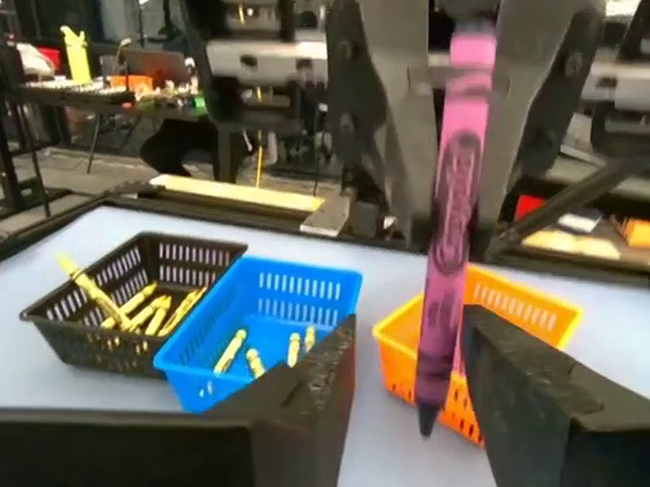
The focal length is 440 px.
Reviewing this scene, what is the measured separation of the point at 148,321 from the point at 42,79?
2.19m

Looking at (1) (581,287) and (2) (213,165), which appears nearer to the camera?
(1) (581,287)

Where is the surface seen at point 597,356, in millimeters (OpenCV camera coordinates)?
(247, 102, 375)

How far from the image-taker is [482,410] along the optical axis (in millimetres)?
86

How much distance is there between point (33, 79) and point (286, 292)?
223.2cm

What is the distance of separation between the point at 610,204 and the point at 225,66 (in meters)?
0.76

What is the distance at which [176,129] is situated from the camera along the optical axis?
7.999ft

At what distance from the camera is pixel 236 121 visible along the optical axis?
181mm

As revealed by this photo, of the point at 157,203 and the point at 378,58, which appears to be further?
the point at 157,203

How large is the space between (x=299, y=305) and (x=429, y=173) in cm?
31.6

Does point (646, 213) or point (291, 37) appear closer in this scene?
point (291, 37)

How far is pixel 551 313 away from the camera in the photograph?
1.184 ft

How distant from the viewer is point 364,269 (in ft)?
1.63

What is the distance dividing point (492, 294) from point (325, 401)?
362mm

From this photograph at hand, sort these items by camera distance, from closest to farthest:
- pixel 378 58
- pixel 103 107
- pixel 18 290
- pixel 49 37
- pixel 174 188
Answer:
1. pixel 378 58
2. pixel 18 290
3. pixel 174 188
4. pixel 103 107
5. pixel 49 37

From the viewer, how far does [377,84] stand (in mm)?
122

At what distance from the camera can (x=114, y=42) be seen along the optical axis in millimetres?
2208

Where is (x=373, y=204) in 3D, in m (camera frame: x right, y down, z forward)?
(0.059, -0.046, 0.529)

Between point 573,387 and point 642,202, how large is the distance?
0.80m

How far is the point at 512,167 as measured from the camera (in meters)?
0.10

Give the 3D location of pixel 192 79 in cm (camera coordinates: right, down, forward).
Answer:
(-61.3, -76.9, 210.6)

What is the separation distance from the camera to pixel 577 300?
452 mm

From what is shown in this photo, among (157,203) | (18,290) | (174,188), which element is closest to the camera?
(18,290)
